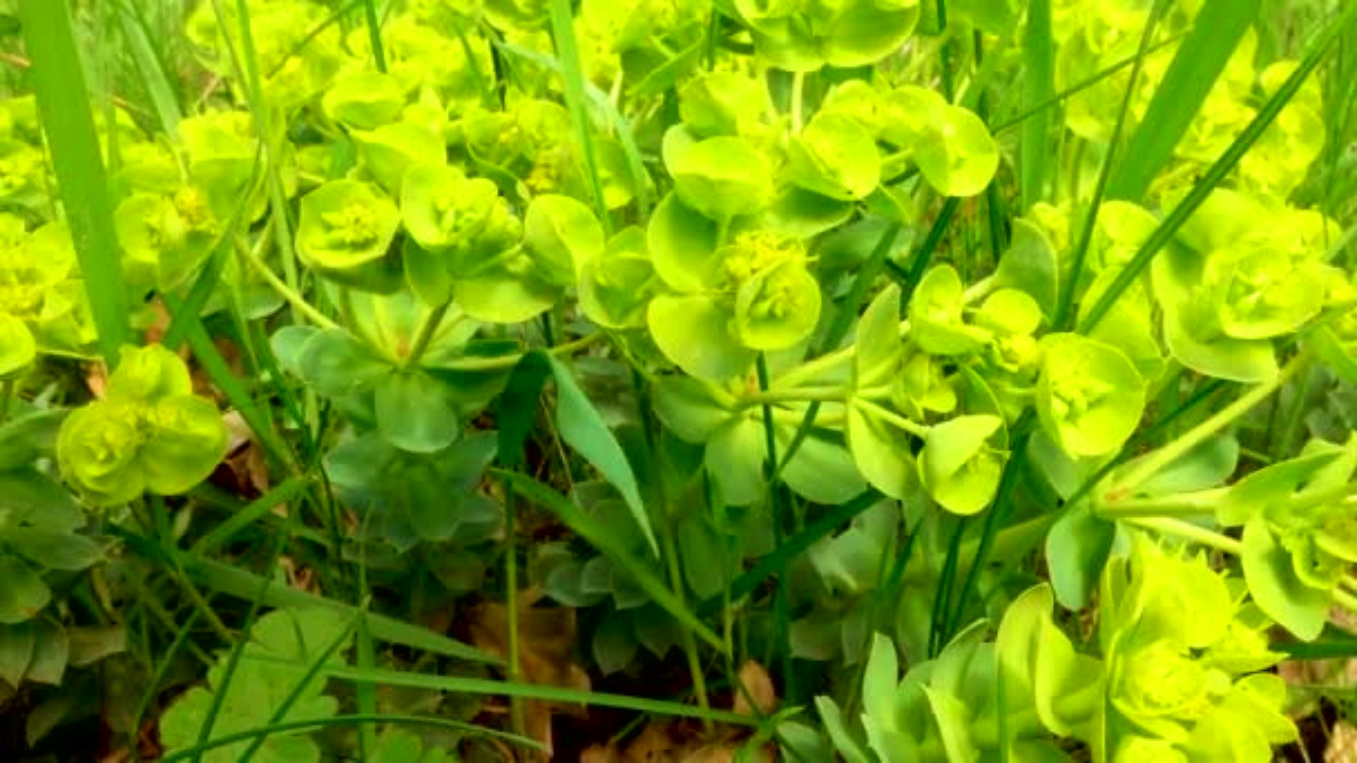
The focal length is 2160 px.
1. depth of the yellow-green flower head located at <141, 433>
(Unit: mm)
319 mm
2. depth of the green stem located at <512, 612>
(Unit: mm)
347 mm
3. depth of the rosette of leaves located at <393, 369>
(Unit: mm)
335 mm
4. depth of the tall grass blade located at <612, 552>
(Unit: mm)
332 mm
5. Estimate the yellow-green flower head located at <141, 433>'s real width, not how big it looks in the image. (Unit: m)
0.023 m
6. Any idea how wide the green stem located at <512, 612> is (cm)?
0.2 cm
